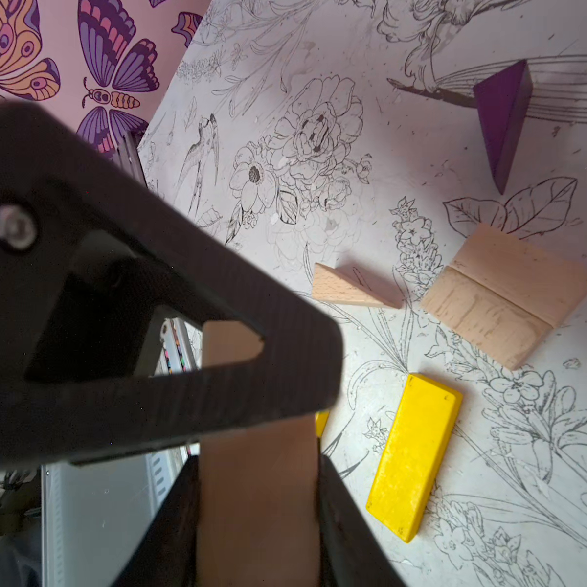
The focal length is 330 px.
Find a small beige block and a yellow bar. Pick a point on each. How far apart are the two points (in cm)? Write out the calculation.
Small beige block: at (498, 327), depth ≈ 18.5 cm
Yellow bar: at (430, 404), depth ≈ 20.3 cm
Offset in the image plane ≈ 5.5 cm
Depth offset = 20.3 - 18.5 = 1.8 cm
Straight-line distance = sqrt(offset in the image plane^2 + depth offset^2) = sqrt(5.5^2 + 1.8^2) = 5.8 cm
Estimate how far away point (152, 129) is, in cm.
59.4
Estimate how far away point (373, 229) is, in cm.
26.4
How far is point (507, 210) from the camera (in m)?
0.203
